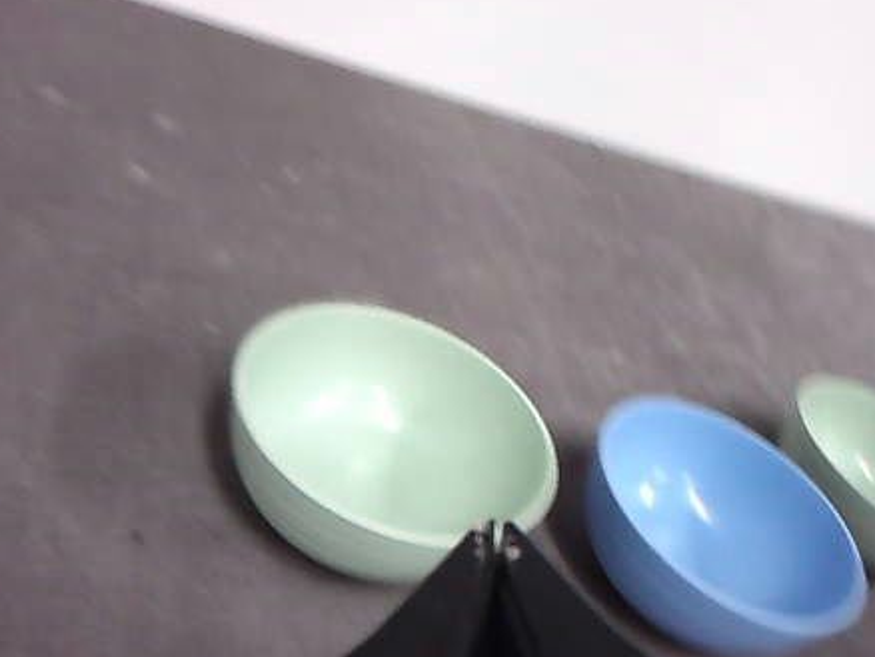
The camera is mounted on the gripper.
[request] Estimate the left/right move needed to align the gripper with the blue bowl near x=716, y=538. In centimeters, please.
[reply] 11.4 centimeters to the right.
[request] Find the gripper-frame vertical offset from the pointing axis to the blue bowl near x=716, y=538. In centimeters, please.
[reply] 17.2 centimeters down.
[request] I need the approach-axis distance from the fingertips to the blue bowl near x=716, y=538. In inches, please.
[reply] Approx. 11.5 inches.
